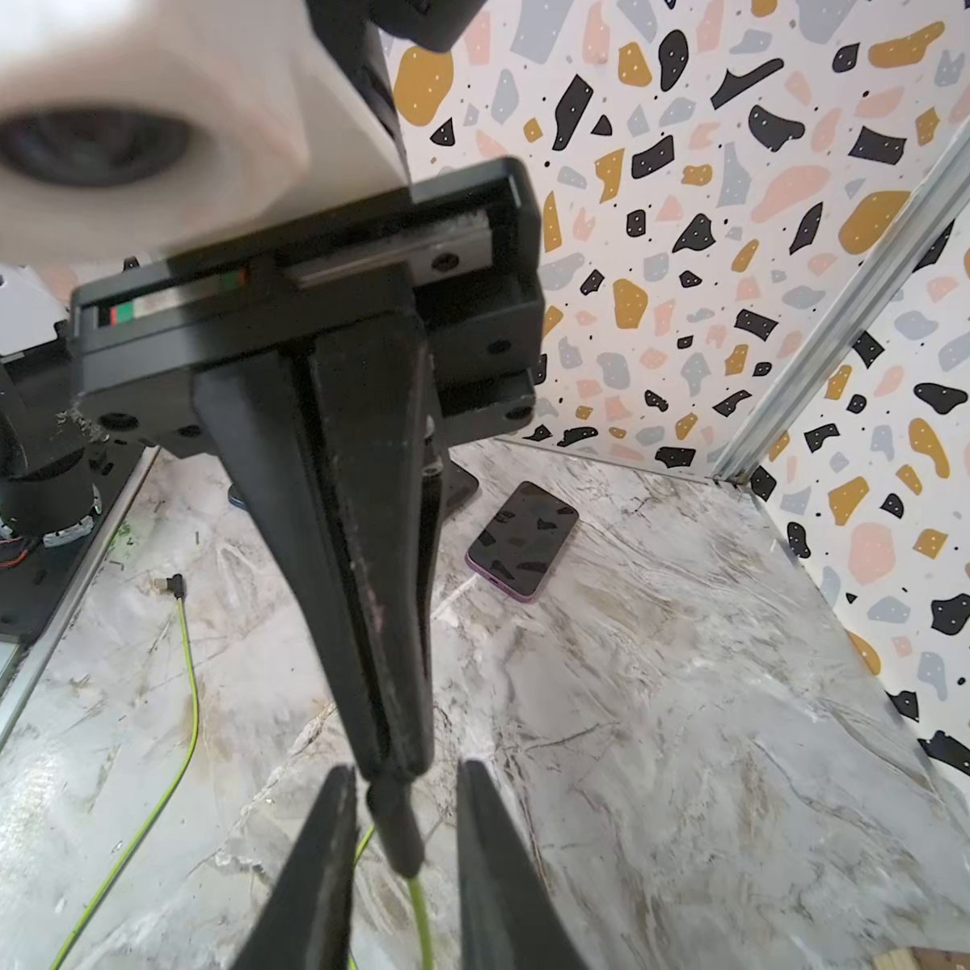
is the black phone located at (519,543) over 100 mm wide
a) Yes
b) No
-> b)
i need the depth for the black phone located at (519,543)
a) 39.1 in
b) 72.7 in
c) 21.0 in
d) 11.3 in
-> c)
